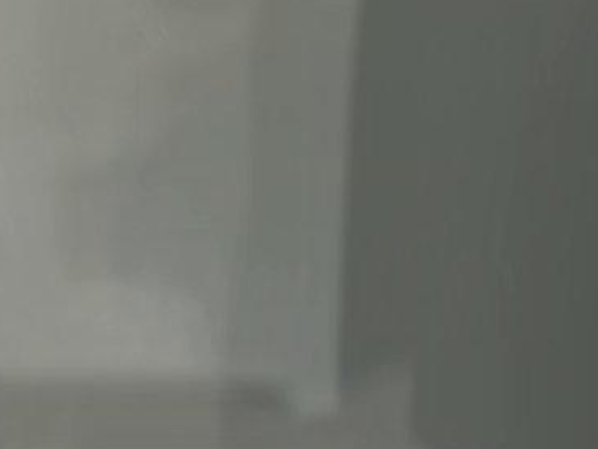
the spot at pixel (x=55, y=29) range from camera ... 8.5 inches
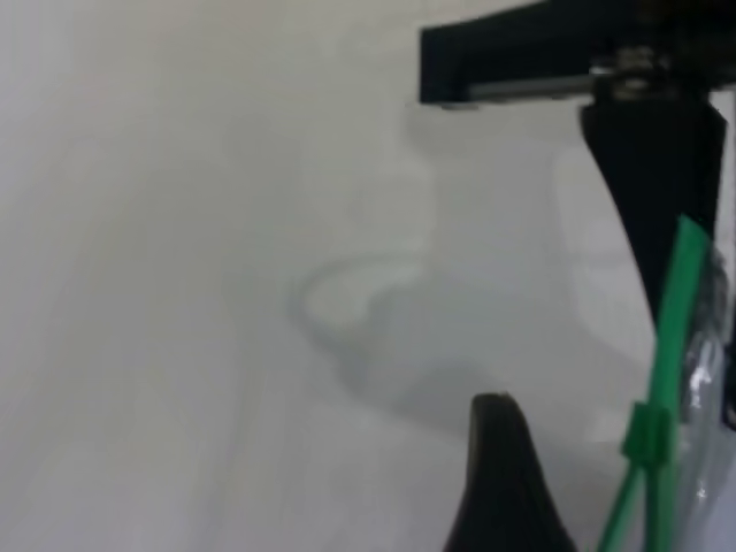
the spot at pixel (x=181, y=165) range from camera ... 14.3 inches
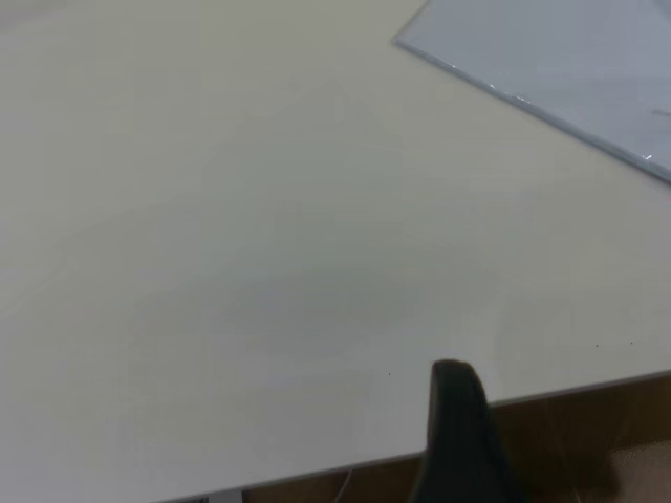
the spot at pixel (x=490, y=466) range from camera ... 3.5 inches
